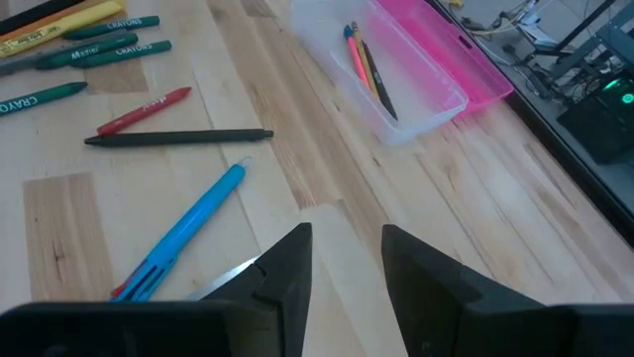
Where along the depth axis is the pink highlighter, counting from the camera? Report lengths in cm. 41.9 cm
How far ahead of your fingertips is the green pen at pixel (131,53), counting only the way the gripper faces? Report lengths in cm. 21.9 cm
Along the hand's own axes, what displacement gets it to the blue pen at pixel (135,291)? Report lengths in cm. 12.0 cm to the left / 7.3 cm down / 5.9 cm forward
The green pen at pixel (131,53) sideways from the fingers: how far? Report lengths in cm. 18.3 cm to the left
